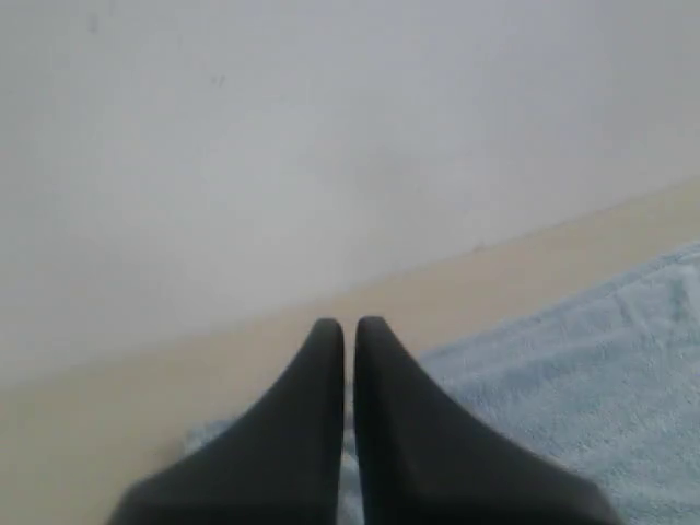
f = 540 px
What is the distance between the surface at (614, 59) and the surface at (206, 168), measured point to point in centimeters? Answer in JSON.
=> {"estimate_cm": 56.2}
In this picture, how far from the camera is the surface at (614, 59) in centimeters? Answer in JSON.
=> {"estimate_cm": 73.8}
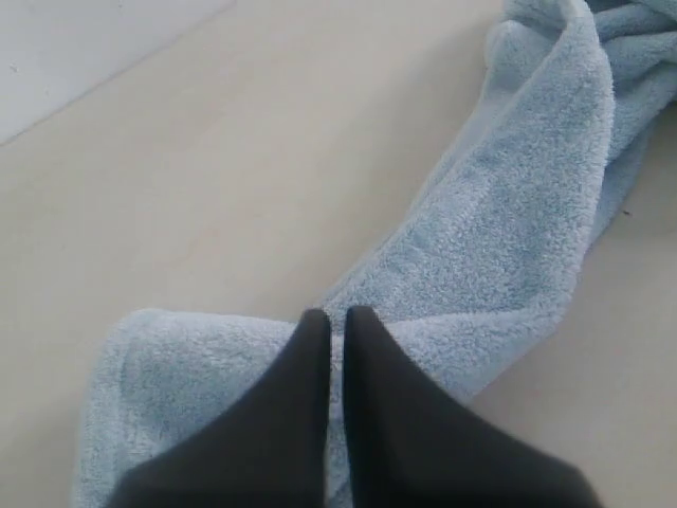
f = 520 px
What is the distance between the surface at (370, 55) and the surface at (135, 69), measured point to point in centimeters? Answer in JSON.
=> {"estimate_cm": 20.2}
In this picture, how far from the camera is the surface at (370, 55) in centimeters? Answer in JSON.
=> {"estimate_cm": 39.4}
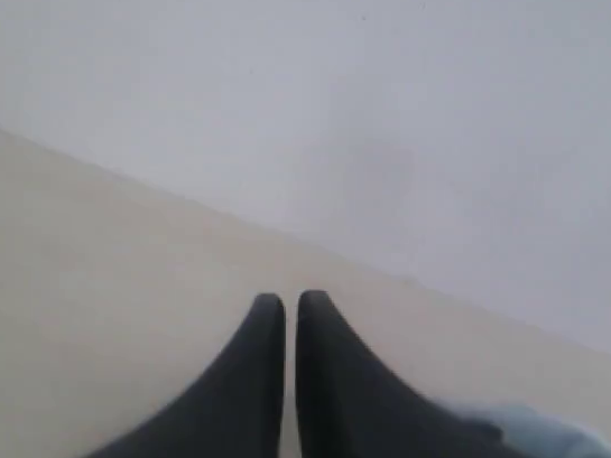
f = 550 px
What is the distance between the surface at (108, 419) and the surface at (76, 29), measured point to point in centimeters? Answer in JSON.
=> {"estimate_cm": 43.1}
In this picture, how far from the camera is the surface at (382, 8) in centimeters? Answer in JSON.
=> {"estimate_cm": 61.5}
